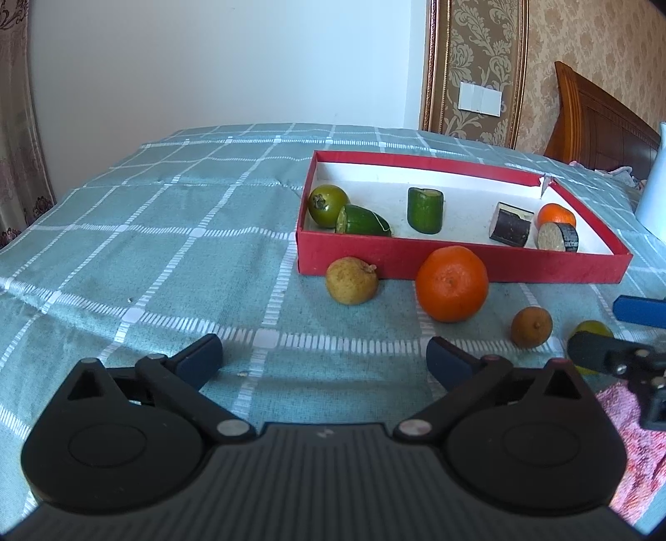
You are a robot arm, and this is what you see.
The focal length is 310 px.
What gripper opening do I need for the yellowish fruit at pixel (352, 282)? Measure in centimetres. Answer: about 3.0 centimetres
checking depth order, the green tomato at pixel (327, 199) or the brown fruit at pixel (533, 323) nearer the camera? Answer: the brown fruit
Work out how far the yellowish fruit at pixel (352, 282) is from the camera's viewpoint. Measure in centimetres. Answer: about 17.2 centimetres
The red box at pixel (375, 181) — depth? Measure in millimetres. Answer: about 342 millimetres
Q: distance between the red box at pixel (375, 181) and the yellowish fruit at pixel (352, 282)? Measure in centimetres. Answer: about 20.4 centimetres
